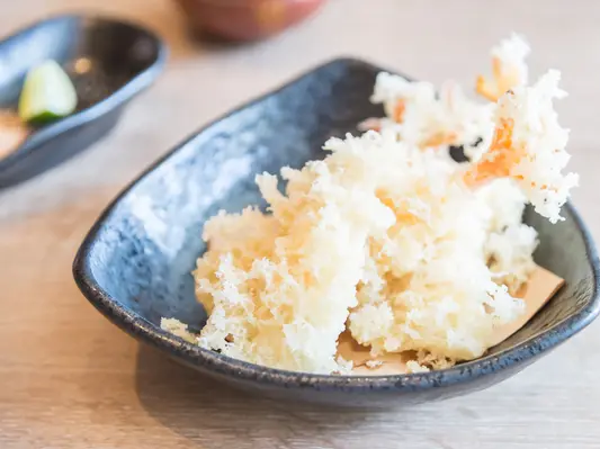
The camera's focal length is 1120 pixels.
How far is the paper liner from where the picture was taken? approximately 33.3 centimetres
